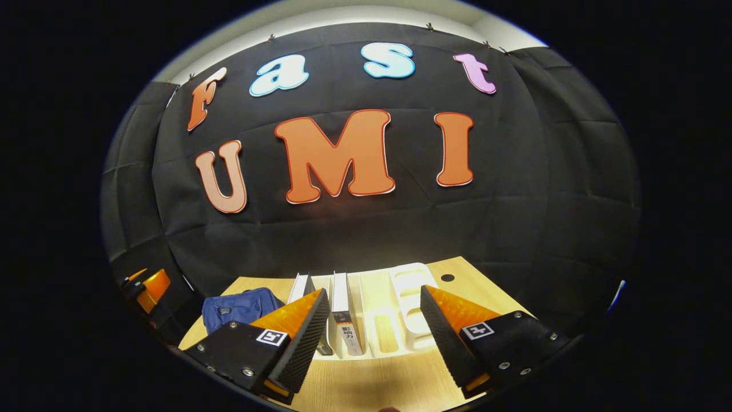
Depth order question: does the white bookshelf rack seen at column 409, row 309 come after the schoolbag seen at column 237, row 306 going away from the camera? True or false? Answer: False
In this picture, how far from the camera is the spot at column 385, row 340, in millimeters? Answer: About 370 millimeters
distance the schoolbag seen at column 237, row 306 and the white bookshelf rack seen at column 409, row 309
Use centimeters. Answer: About 50.8 centimeters
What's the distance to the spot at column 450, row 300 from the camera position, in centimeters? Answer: About 10.8 centimeters
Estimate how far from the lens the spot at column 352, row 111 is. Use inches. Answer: About 18.7 inches
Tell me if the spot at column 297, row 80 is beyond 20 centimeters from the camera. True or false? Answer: True
